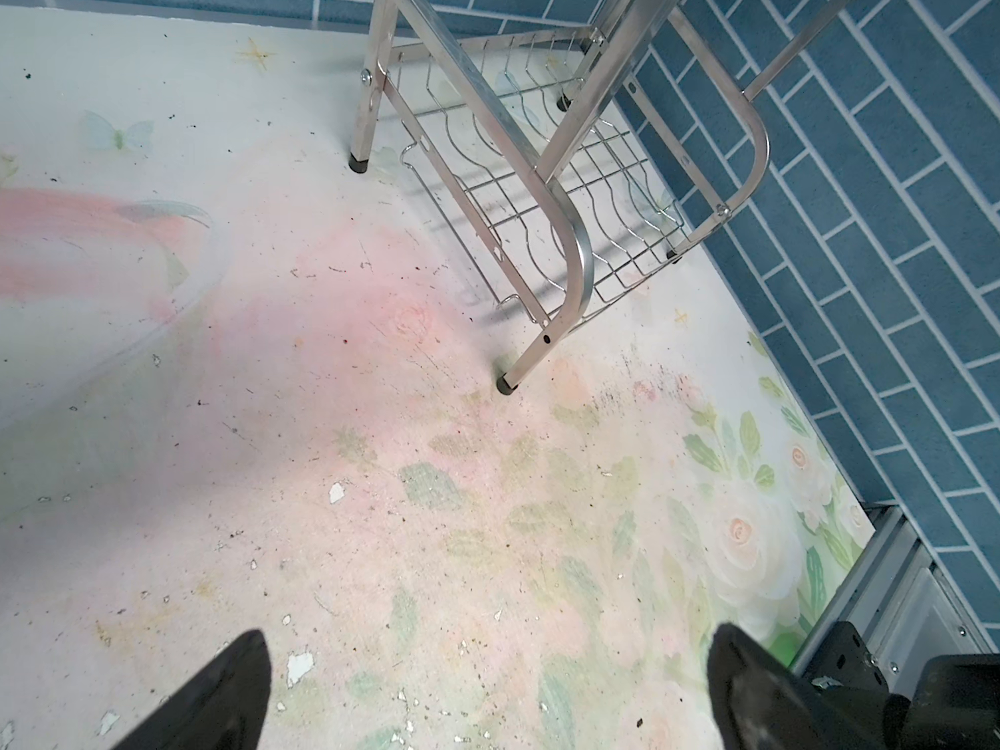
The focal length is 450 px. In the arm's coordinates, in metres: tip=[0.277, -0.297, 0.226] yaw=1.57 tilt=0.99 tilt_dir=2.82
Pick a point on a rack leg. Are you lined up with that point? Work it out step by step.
Rack leg: at (364, 136)
Spot straight below the gripper: (336, 618)
Error right in the image ≈ -0.031 m (as if seen from straight overhead; perspective puts the point's pixel right of the landing spot)
Error up in the image ≈ 0.330 m
Image right, in the arm's axes = (cos(yaw), sin(yaw)) = (cos(1.57), sin(1.57)) = (0.001, 1.000)
Image up, in the arm's axes = (-sin(yaw), cos(yaw)) = (-1.000, 0.001)
Move = error right · image right + error up · image up = -0.031 · (0.001, 1.000) + 0.330 · (-1.000, 0.001) = (-0.330, -0.031) m
New position = tip + move = (0.277, -0.297) + (-0.330, -0.031) = (-0.053, -0.328) m
Length of the move = √((-0.330)² + (-0.031)²) = 0.331 m
Lined up (within 0.02 m)? 0.331 ≥ 0.02, so no
